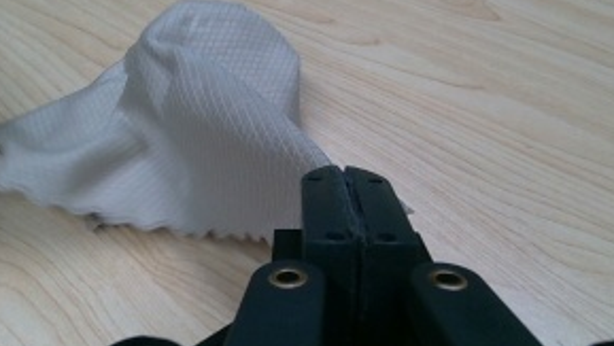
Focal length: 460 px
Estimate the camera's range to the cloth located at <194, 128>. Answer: 17.7 cm
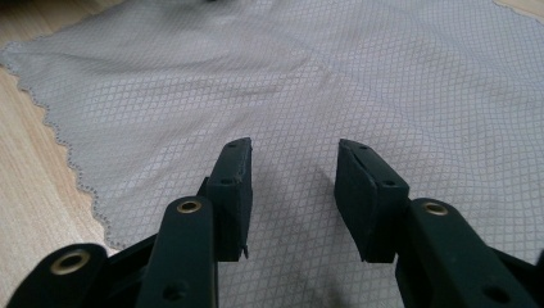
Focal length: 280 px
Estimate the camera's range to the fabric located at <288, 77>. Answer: 14.0 cm
